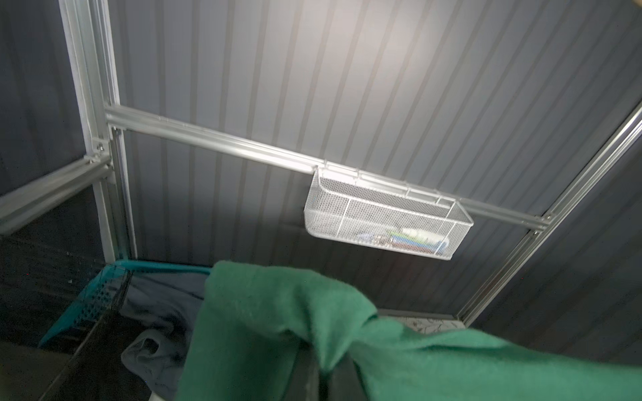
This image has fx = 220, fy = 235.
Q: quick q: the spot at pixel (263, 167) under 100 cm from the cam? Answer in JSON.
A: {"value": true}
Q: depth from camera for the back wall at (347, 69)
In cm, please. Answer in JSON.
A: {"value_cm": 45.5}
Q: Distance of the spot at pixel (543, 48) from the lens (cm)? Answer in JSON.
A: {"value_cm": 47.5}
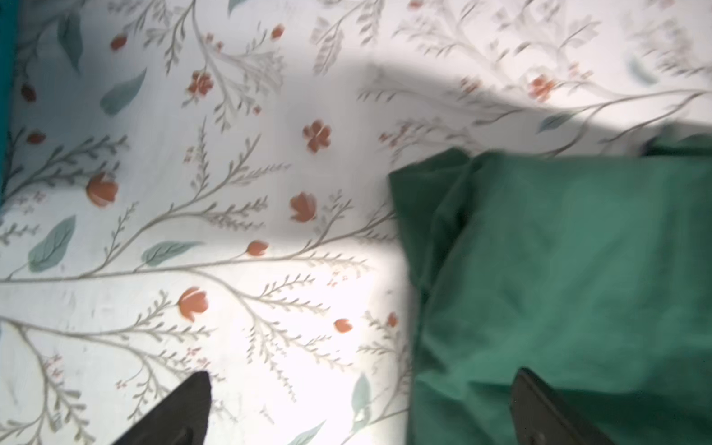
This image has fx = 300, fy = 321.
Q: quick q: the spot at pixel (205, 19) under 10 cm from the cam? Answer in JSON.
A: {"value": false}
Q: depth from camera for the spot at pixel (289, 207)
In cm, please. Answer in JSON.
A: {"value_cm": 17.1}
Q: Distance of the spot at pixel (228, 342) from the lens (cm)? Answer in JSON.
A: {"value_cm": 16.3}
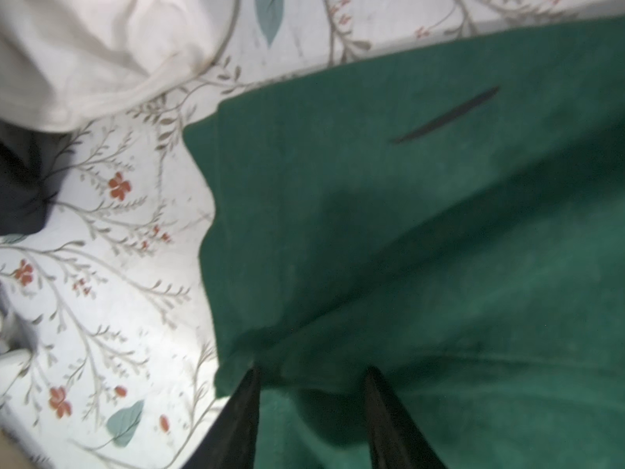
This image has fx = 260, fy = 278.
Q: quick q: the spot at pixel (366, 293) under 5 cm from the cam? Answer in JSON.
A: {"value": false}
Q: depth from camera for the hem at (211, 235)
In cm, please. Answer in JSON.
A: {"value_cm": 12.3}
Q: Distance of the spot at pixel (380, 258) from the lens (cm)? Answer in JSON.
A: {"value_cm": 10.2}
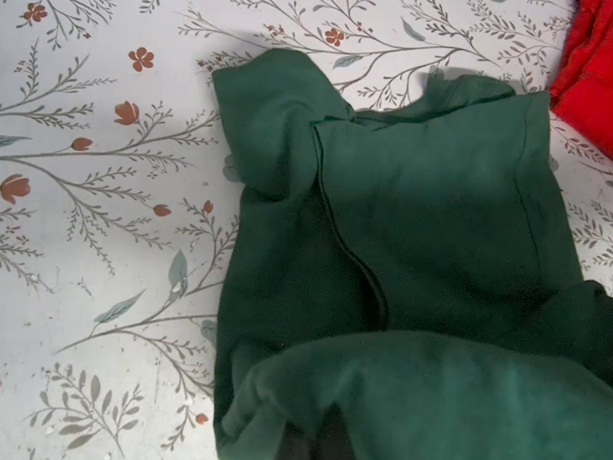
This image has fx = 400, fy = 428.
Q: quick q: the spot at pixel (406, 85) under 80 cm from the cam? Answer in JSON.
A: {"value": true}
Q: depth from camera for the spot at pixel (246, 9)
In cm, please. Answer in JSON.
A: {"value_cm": 29.9}
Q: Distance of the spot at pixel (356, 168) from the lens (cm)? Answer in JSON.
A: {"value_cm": 26.4}
